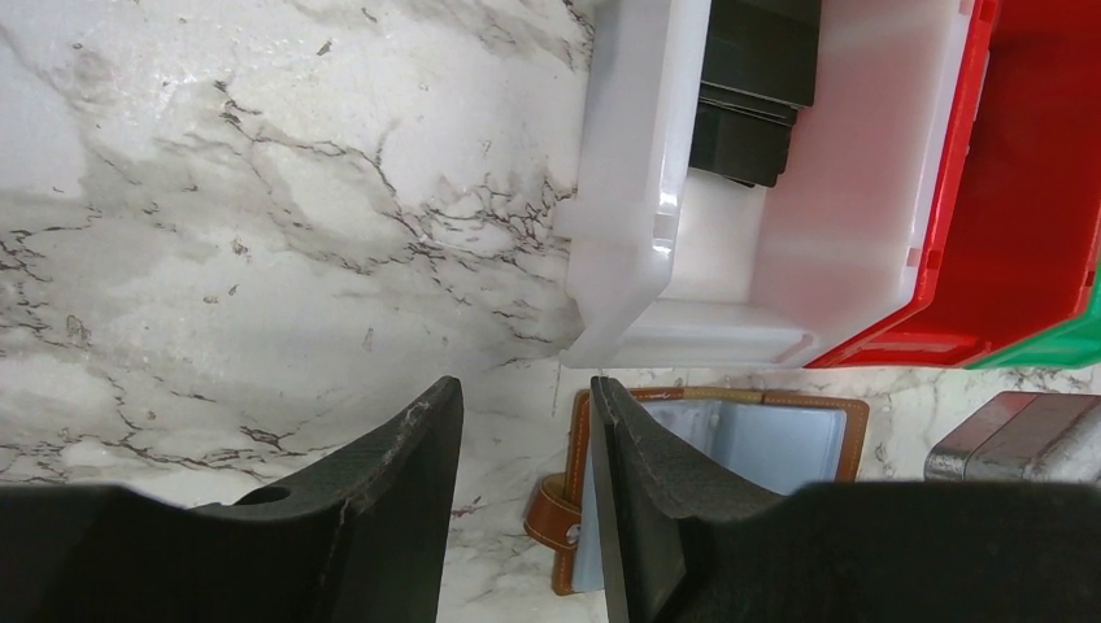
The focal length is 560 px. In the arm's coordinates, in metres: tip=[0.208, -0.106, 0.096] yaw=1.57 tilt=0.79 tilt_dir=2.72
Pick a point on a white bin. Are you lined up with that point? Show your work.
White bin: at (727, 275)
Where the gripper would land if it went straight down: (454, 332)
Offset right in the picture ≈ 0.134 m
Offset up in the picture ≈ 0.018 m
Picture right, in the arm's axes = (cos(yaw), sin(yaw)) = (cos(1.57), sin(1.57)) = (0.001, 1.000)
Picture up, in the arm's axes = (-sin(yaw), cos(yaw)) = (-1.000, 0.001)
Move = offset right × picture right + offset up × picture up = 0.134 × (0.001, 1.000) + 0.018 × (-1.000, 0.001) = (-0.018, 0.134) m
Target = tip + move = (0.208, -0.106) + (-0.018, 0.134) = (0.190, 0.028) m
Distance to move = √((-0.018)² + 0.134²) = 0.135 m
Lined up (within 0.02 m)? 0.135 ≥ 0.02, so no
